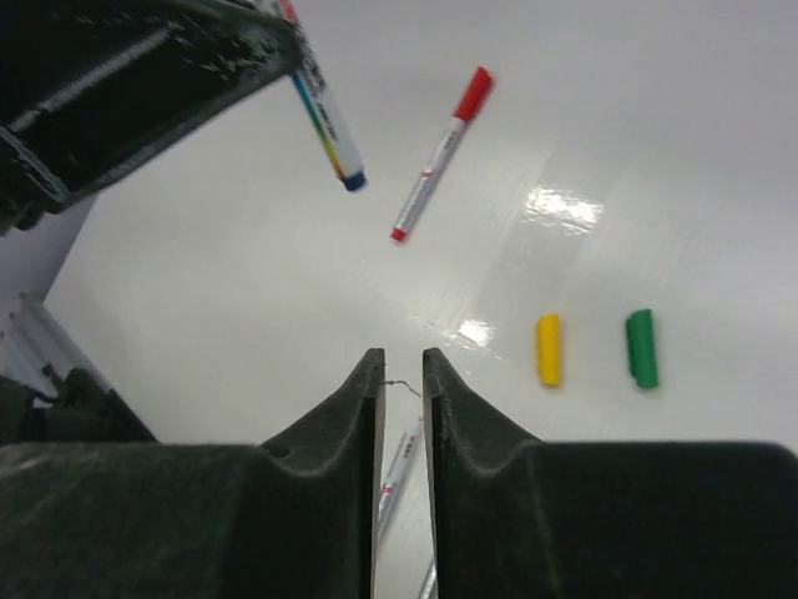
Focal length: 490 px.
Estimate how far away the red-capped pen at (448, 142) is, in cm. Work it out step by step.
Real size ≈ 13.9 cm
Edge pixels: (397, 239), (487, 71)
Size in pixels = sqrt((487 - 397)^2 + (239 - 71)^2) = 191 px
Distance = focal length * real size / size in pixels = 490 * 13.9 / 191 = 35.7 cm
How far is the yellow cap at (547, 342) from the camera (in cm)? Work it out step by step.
Real size ≈ 4.1 cm
Edge pixels: (547, 315), (549, 386)
Size in pixels = sqrt((549 - 547)^2 + (386 - 315)^2) = 71 px
Distance = focal length * real size / size in pixels = 490 * 4.1 / 71 = 28.3 cm
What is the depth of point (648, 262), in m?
0.278
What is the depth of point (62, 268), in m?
0.617
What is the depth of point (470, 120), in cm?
36.2
